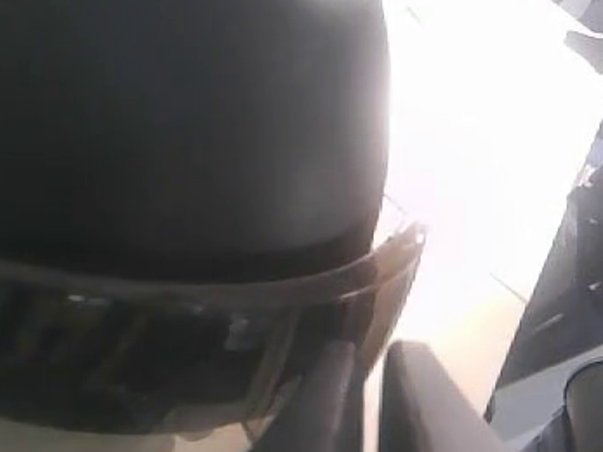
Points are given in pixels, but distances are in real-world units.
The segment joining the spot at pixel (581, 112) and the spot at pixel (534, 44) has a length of 21 cm.
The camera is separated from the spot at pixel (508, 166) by 106 cm.
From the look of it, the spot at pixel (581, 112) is 138 cm from the camera.
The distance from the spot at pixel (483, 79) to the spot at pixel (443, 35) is 10 cm.
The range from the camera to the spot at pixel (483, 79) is 126 cm.
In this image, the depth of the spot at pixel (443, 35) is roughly 131 cm.
